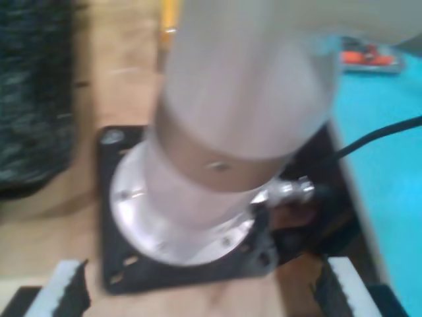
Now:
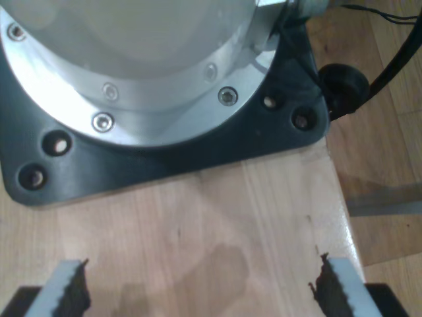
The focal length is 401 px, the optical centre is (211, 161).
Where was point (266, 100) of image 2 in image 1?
[244, 247]
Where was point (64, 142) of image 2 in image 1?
[131, 259]
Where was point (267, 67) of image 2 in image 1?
[247, 230]
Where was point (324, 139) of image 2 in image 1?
[272, 272]
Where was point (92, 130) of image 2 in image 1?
[157, 253]
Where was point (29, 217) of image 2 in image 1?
[106, 302]
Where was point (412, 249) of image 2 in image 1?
out of view
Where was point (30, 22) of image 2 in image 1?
moved
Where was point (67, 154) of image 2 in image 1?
[133, 266]
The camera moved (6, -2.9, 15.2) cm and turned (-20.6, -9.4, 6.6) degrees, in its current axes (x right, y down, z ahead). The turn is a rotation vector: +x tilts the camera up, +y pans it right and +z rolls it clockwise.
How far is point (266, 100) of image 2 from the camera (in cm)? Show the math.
Match in image 1: (244, 247)
Lens distortion: small
Without the rotation = (244, 247) rotated by (20.6, 9.4, -6.6) degrees = (313, 93)
Shift in x = 313 - 266 = 47 px
Pixels from centre = 313 - 211 = 102 px
Depth = (focal length * move right - pixels from centre * move ahead) / shift = (401 * 6 - 102 * 15.2) / 47 = (2406 - 1550.4) / 47 = 855.6 / 47 = 18.2 cm
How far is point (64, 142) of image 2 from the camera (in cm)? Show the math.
Match in image 1: (131, 259)
Lens distortion: small
Without the rotation = (131, 259) rotated by (20.6, 9.4, -6.6) degrees = (203, 117)
Shift in x = 203 - 64 = 139 px
Pixels from centre = 203 - 211 = -8 px
Depth = (focal length * move right - pixels from centre * move ahead) / shift = (401 * 6 - (-8) * 15.2) / 139 = (2406 - (-121.6)) / 139 = 2527.6 / 139 = 18.2 cm
